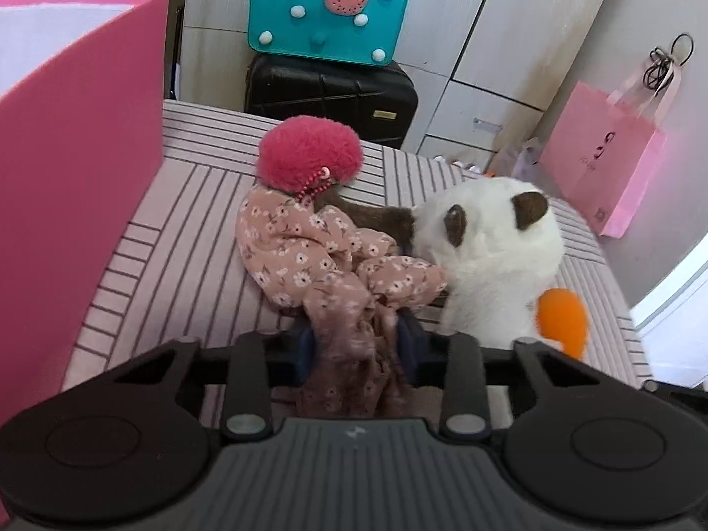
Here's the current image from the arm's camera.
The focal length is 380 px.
Range to the teal bag at pixel (x=313, y=5)? Answer in a sentence. -> It's about 61.0 cm away.
Determine the length of the red pompom. Tell me briefly. -> Best guess, 6.4 cm.
Which one is more in the foreground, the orange ball or the pink box at pixel (x=59, y=71)? Tell me briefly. -> The pink box, by the look of it.
Estimate how far from the lens the pink paper bag at pixel (x=603, y=153) is. Answer in a sentence. -> I'd say 69.3 cm.
Distance of the red pompom from the lens? Answer in a sentence. -> The red pompom sits about 20.8 cm away.
